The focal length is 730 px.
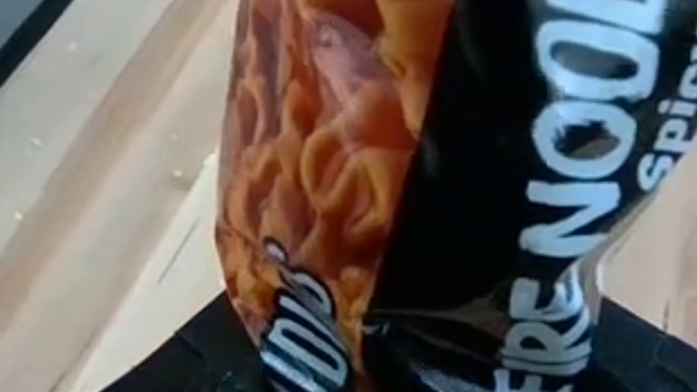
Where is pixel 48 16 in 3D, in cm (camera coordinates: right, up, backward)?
(-18.6, 11.1, -44.5)

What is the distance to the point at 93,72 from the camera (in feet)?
1.358

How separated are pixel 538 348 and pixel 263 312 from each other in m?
0.028

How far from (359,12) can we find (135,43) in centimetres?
39.2

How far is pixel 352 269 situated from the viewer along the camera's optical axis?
6.8 cm

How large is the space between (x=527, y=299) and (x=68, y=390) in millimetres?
288

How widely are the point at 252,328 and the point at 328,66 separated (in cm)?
2.9

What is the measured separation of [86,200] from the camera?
1.196 ft

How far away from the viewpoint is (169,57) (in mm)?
415

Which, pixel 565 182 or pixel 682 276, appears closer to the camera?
pixel 565 182

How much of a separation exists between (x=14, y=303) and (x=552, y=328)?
320 millimetres

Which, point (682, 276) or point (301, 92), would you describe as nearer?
point (301, 92)

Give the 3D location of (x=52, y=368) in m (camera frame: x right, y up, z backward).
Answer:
(-0.128, -0.074, -0.317)

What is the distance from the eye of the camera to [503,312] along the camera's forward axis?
0.220 feet

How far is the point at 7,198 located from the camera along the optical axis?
14.57 inches

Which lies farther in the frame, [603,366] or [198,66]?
[198,66]

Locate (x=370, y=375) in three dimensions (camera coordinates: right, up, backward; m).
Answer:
(0.002, -0.017, -0.071)

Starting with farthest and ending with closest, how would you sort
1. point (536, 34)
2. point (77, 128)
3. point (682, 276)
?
1. point (77, 128)
2. point (682, 276)
3. point (536, 34)

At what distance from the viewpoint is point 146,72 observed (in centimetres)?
41.0

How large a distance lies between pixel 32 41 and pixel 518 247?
43.3 cm

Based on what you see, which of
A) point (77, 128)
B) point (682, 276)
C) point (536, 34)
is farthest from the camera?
point (77, 128)

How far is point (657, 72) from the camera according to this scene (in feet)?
0.190

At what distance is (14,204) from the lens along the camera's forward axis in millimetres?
367
